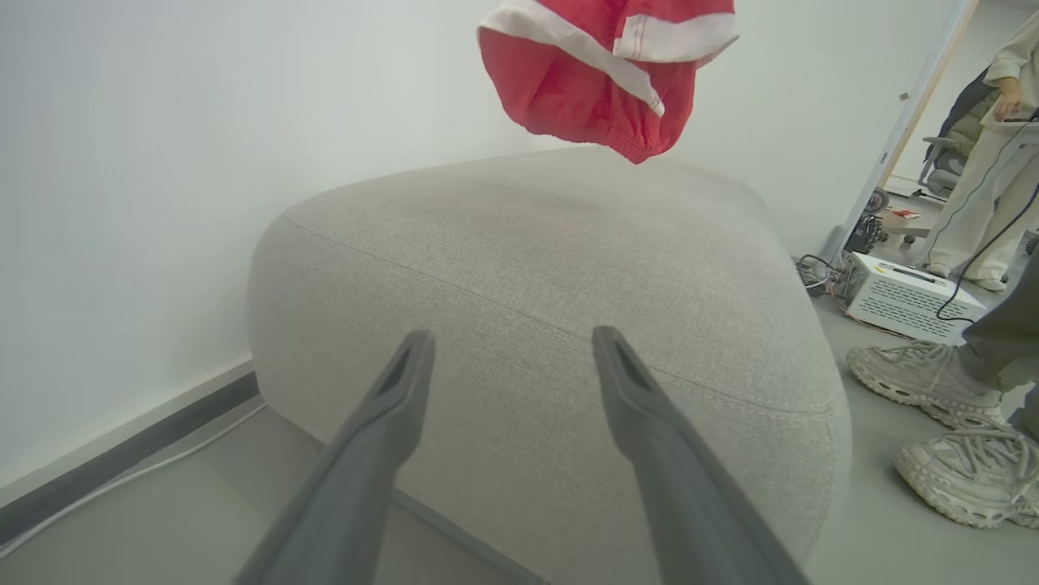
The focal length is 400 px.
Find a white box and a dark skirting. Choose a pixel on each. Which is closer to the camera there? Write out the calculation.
White box: pixel (910, 296), depth ≈ 103.3 cm
Dark skirting: pixel (121, 456), depth ≈ 45.8 cm
Comparison: 45.8 < 103.3
Closer to the camera: dark skirting
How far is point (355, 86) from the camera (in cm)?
56.8
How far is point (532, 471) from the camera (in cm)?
29.5
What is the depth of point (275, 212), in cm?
54.1
